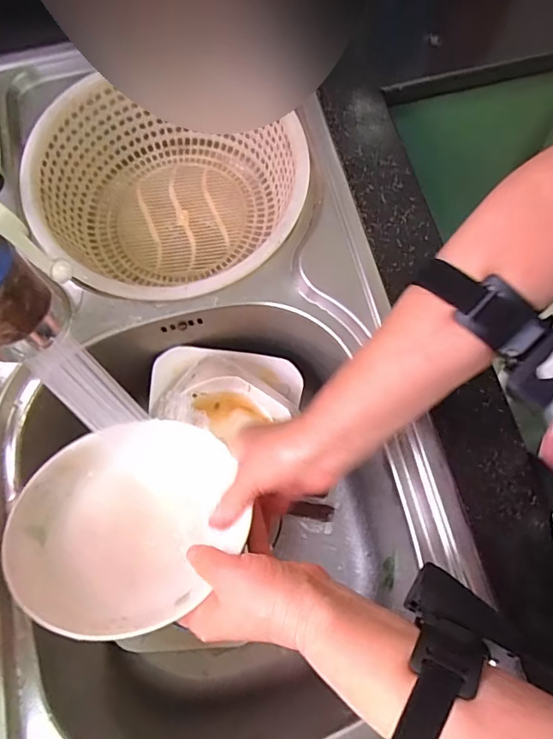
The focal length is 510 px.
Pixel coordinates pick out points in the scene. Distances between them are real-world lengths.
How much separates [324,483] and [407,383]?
0.317 ft

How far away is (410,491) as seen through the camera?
420 millimetres

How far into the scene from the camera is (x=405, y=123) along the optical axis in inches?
23.73

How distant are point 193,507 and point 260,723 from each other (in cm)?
19.1

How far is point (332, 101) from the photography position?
529 millimetres

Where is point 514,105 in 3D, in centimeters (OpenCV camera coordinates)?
(28.1, -31.3, 60.7)

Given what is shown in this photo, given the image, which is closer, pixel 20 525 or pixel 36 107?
pixel 20 525

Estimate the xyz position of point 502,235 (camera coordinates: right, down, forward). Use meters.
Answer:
(0.135, -0.080, 0.306)

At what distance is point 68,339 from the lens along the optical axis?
0.465m

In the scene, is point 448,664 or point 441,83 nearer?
point 448,664

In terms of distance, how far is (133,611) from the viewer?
0.364 meters

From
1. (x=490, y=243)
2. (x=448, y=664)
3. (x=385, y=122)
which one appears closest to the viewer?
(x=448, y=664)

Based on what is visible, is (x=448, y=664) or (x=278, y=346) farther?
(x=278, y=346)

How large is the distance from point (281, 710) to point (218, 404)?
29.2 cm

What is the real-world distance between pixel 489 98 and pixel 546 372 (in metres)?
0.420

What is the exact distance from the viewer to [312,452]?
358mm

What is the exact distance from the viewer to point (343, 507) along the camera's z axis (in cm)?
58.3

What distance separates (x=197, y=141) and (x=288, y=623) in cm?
55.0

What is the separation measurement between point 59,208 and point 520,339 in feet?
1.566

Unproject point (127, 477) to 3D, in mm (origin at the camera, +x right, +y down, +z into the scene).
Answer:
(-130, 93, 446)

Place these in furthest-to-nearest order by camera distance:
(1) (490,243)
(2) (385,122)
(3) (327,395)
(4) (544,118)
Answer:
(4) (544,118), (2) (385,122), (3) (327,395), (1) (490,243)

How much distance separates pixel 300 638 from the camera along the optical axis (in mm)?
307

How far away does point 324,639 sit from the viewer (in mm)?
299
